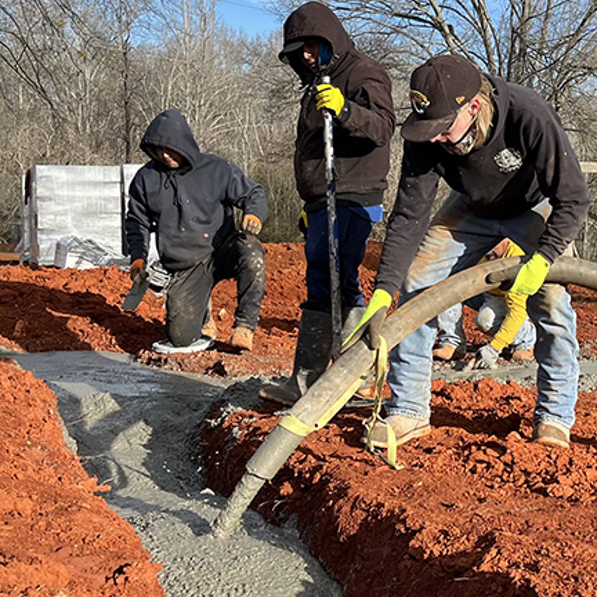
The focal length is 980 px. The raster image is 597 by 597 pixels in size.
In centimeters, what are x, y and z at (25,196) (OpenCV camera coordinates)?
(-394, -145, 1443)

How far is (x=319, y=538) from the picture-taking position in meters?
4.03

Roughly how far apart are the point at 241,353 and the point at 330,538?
11.8 ft

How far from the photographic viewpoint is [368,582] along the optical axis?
3.64 metres

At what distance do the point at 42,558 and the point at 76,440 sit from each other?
2.20m

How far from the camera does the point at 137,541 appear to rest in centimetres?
374

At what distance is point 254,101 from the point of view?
1802 inches

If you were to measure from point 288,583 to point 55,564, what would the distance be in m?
1.01

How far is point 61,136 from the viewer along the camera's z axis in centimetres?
3793

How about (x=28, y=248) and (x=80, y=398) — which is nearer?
(x=80, y=398)

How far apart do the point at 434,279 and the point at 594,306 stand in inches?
240

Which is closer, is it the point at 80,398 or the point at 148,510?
the point at 148,510

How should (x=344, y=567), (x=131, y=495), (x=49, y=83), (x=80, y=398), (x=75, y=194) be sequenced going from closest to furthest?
(x=344, y=567), (x=131, y=495), (x=80, y=398), (x=75, y=194), (x=49, y=83)

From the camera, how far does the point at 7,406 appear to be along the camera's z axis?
16.8 feet

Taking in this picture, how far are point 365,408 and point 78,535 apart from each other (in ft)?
6.66

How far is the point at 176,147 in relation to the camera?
23.0ft

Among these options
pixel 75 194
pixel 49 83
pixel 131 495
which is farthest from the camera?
pixel 49 83

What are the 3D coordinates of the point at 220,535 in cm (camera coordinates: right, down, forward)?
(-29, 87, 353)

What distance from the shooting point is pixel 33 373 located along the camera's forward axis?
6528 millimetres

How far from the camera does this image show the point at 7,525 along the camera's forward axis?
138 inches

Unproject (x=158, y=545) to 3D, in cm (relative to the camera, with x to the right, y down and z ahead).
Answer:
(-59, 103, 404)

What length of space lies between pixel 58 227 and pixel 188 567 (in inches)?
412

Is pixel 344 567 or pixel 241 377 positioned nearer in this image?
pixel 344 567
